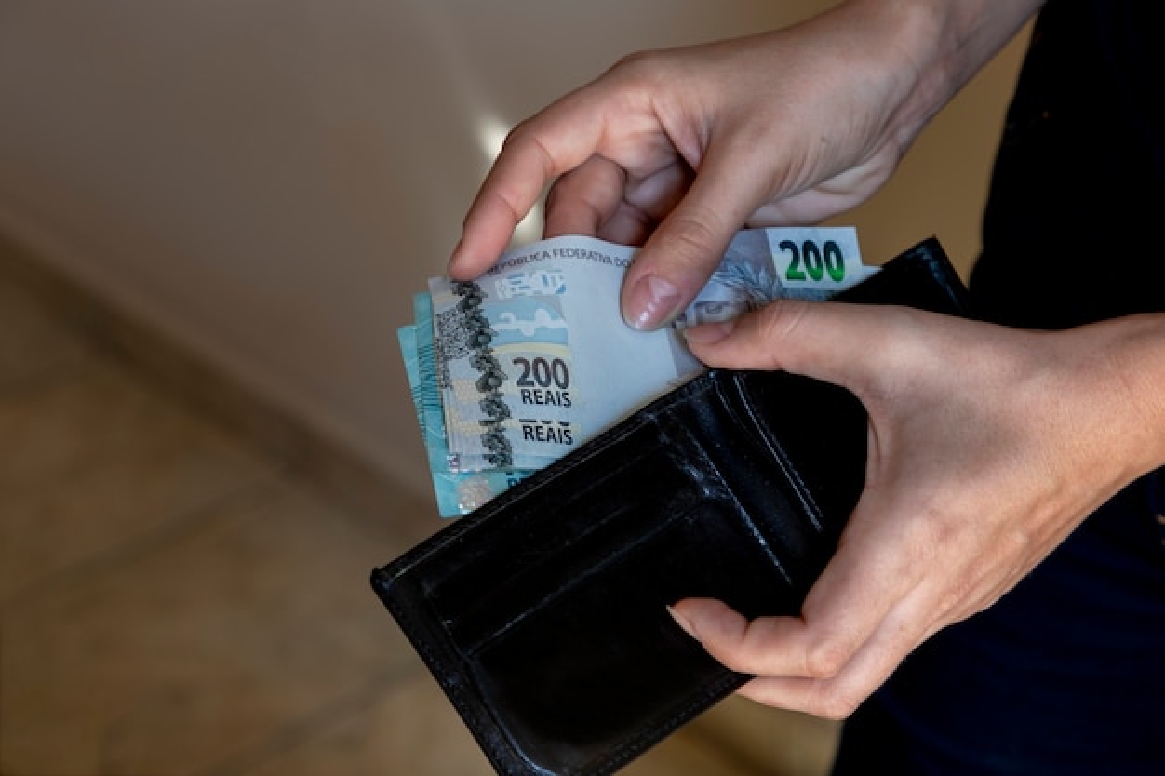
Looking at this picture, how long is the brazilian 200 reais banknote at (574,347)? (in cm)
13.2 cm
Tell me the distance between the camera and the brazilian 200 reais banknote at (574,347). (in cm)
54.5 cm
